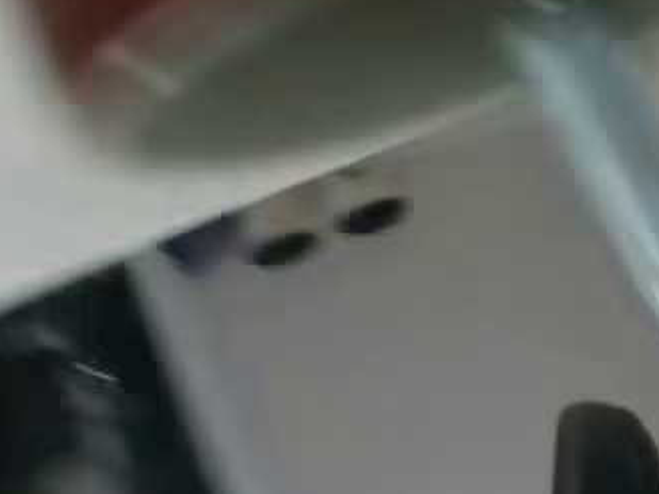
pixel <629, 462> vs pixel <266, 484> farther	Pixel <266, 484>
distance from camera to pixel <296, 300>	1.44m
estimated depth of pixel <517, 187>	1.40m
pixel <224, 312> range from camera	1.46m
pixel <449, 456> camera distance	1.40m
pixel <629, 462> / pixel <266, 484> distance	1.36m
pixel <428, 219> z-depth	1.42m
